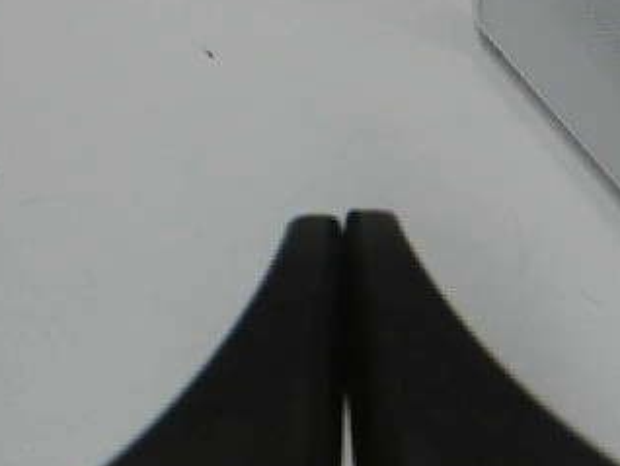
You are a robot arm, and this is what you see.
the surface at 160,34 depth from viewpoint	448 millimetres
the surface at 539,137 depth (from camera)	402 millimetres
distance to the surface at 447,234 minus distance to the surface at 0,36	-73 millimetres
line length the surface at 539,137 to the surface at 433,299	319 millimetres
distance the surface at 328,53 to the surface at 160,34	81 millimetres
